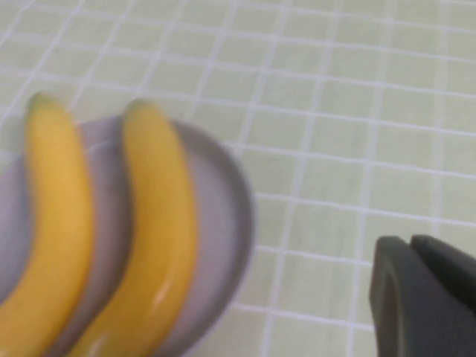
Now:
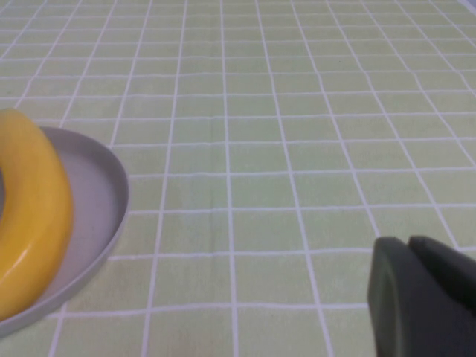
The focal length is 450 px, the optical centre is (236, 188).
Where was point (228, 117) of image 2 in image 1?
[378, 123]
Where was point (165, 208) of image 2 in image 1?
[288, 247]
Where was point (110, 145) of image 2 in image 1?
[240, 143]
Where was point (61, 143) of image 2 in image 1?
[190, 139]
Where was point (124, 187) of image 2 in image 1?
[248, 215]
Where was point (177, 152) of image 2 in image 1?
[310, 167]
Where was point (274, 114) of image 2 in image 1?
[436, 126]
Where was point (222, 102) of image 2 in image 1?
[374, 96]
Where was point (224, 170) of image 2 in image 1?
[359, 203]
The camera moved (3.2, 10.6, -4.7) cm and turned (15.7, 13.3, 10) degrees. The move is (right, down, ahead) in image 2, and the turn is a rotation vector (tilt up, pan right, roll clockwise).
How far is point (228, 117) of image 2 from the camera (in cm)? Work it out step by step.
Same point in image 1: (378, 123)
Lens distortion: small
Corrected for the turn = (378, 123) rotated by (-15.7, -13.3, -10) degrees = (266, 233)
Disparity in y = 233 - 117 = 116 px
Pixels from centre = 233 - 188 = 45 px
Depth = (focal length * move down - pixels from centre * move ahead) / disparity = (450 * 10.6 - 45 * (-4.7)) / 116 = (4770 - (-211.5)) / 116 = 4981.5 / 116 = 42.9 cm
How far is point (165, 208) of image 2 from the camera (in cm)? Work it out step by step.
Same point in image 1: (288, 247)
Lens distortion: small
Corrected for the turn = (288, 247) rotated by (-15.7, -13.3, -10) degrees = (205, 379)
Disparity in y = 379 - 208 = 171 px
Pixels from centre = 379 - 188 = 191 px
Depth = (focal length * move down - pixels from centre * move ahead) / disparity = (450 * 10.6 - 191 * (-4.7)) / 171 = (4770 - (-897.7)) / 171 = 5667.7 / 171 = 33.1 cm
